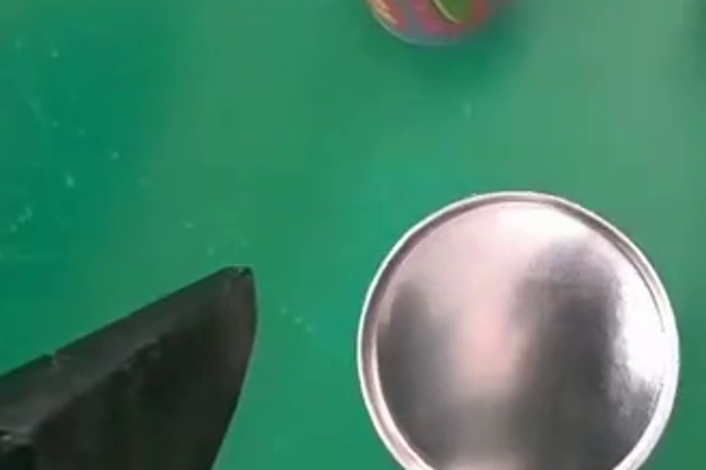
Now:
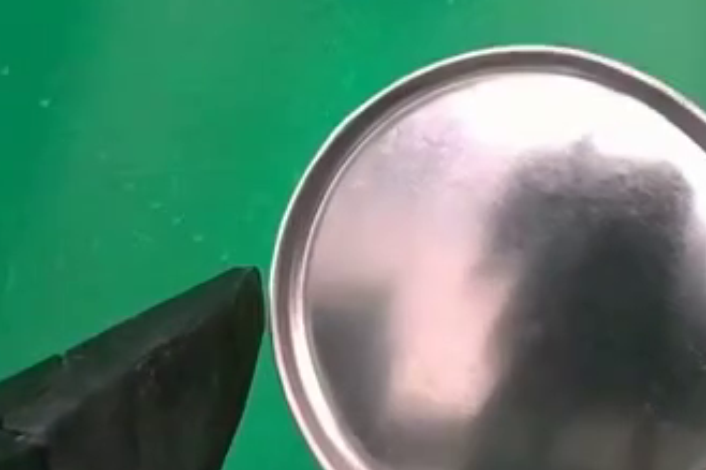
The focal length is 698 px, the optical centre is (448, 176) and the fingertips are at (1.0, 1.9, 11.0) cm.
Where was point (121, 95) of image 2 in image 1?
[203, 175]
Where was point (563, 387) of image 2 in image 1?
[538, 406]
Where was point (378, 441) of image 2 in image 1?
[417, 429]
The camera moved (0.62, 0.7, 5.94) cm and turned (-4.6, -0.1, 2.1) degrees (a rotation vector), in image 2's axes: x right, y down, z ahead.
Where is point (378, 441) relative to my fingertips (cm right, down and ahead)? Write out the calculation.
Same point in image 1: (417, 429)
Lens distortion: small
Without the rotation = (417, 429) rotated by (4.6, 0.1, -2.1) degrees = (427, 368)
Parallax in y = 368 − 441 = -73 px
Pixels from centre = 368 − 176 = 192 px
Depth = (focal length × move down − pixels from centre × move ahead) / parallax = (698 × 0.7 − 192 × 5.94) / (-73) = (488.6 − 1140.48) / (-73) = -651.88 / (-73) = 8.9 cm
Right of the camera = (x − centre x) × depth / focal length = (378 − 448) × 8.9 / 698 = -0.9 cm
Down from the camera = (y − centre y) × depth / focal length = (441 − 176) × 8.9 / 698 = 3.4 cm
Offset = (right, down, depth) − fingertips = (-0.9, 3.4, 8.9) − (1.0, 1.9, 11.0) = (-1.9, 1.5, -2.1) cm
Between the fingers? yes
